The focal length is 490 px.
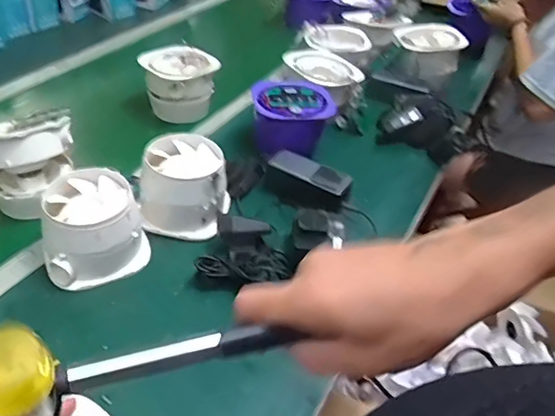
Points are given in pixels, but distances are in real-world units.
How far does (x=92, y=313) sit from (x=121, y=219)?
0.119 metres

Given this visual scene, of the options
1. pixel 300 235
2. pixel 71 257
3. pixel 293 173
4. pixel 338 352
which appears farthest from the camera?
pixel 293 173

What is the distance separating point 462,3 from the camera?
1.260 metres

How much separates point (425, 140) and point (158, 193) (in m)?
0.512

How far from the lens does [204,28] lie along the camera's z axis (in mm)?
1639

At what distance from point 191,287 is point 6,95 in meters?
0.645

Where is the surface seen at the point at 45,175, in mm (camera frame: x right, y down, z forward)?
(-364, -50, 724)

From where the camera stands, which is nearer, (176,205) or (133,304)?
(133,304)

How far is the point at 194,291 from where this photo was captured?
62.9 cm

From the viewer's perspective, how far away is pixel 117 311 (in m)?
0.595

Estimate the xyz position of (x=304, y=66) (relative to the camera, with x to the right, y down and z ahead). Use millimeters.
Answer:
(52, -289, 983)

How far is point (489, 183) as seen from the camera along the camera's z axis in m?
1.302

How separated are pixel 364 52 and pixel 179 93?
0.420 meters

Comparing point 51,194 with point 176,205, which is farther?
point 176,205

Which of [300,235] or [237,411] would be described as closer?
[237,411]

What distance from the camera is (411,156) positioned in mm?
919

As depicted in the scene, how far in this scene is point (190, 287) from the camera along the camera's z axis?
0.631 metres

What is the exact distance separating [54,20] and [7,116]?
0.282 m

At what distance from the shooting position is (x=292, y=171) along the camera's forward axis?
76.2 centimetres

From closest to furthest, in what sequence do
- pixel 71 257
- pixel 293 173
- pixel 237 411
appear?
pixel 237 411 < pixel 71 257 < pixel 293 173

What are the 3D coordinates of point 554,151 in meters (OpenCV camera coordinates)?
(0.669, -0.144, 1.279)

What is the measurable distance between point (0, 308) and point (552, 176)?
1.191 m

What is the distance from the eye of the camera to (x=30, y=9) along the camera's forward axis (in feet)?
3.706
